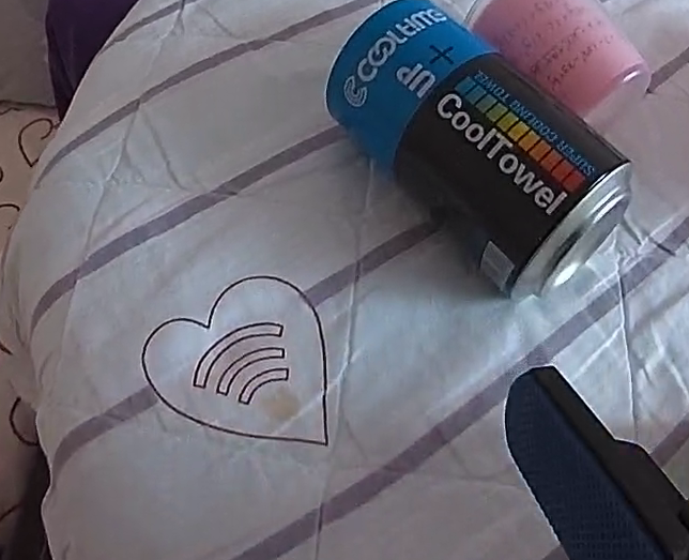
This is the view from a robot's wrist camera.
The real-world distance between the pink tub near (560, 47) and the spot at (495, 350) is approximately 12.2 centimetres.
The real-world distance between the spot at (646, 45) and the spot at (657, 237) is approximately 12.6 centimetres.
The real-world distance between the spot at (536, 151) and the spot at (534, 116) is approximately 1.4 centimetres.
